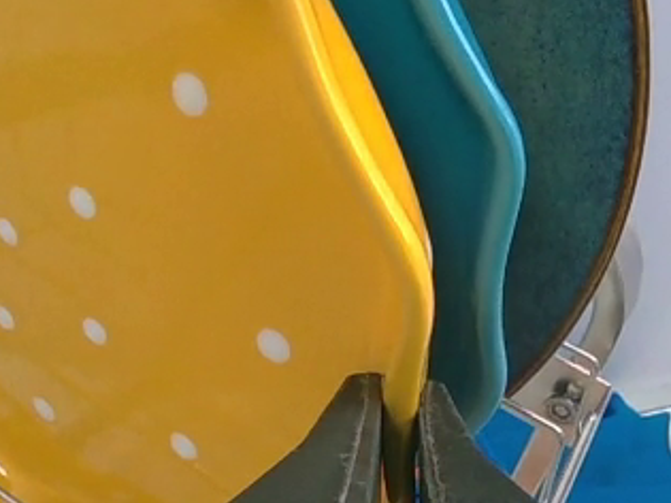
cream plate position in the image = Cream plate not found.
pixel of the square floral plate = No square floral plate visible.
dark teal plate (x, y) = (559, 13)
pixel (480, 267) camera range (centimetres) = 14.4
